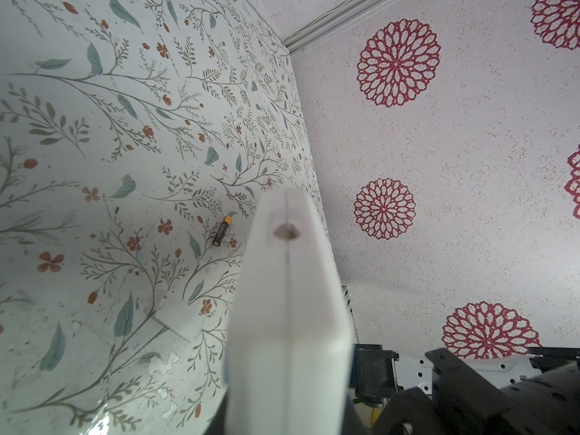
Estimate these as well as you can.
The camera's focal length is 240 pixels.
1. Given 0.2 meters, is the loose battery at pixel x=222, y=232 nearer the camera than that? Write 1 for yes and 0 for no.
0
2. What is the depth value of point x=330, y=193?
Approximately 0.783 meters
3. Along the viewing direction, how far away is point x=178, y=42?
Approximately 0.315 meters
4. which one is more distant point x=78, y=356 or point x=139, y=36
Point x=139, y=36
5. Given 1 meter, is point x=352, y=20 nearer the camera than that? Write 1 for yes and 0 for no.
1
